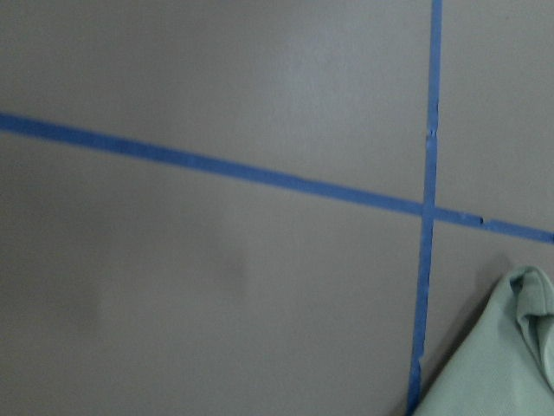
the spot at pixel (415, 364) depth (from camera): 0.270m.
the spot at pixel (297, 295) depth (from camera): 0.250m.
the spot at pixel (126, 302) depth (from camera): 0.217m.
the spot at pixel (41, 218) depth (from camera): 0.208m.
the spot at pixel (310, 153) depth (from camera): 0.262m.
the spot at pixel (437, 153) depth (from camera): 0.298m.
